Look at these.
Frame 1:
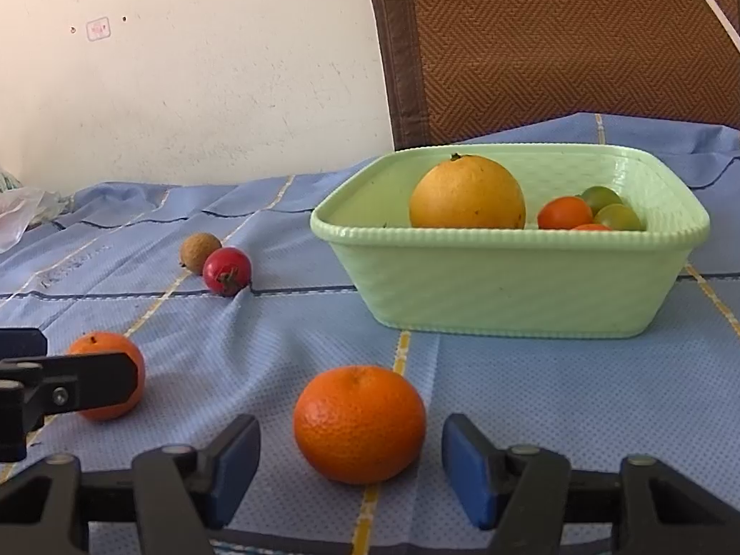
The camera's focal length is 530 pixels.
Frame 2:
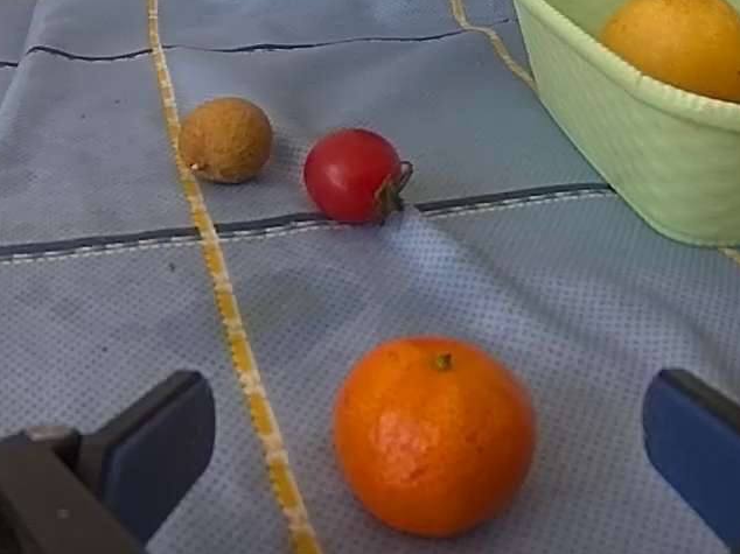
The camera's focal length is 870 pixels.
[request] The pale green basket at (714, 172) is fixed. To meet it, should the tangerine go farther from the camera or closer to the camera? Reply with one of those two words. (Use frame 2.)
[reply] farther
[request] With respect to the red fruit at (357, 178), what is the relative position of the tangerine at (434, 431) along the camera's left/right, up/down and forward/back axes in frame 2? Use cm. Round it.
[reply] 2 centimetres right, 4 centimetres down and 10 centimetres back
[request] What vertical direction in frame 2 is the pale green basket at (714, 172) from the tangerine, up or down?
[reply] up
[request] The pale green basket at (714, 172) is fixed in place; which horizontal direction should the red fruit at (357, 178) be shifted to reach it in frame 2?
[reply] right
